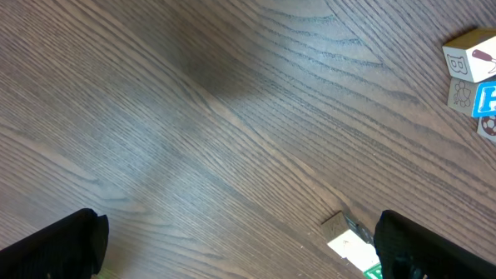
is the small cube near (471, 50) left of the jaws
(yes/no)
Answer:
No.
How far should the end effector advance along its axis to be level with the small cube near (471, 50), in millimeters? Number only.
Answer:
142
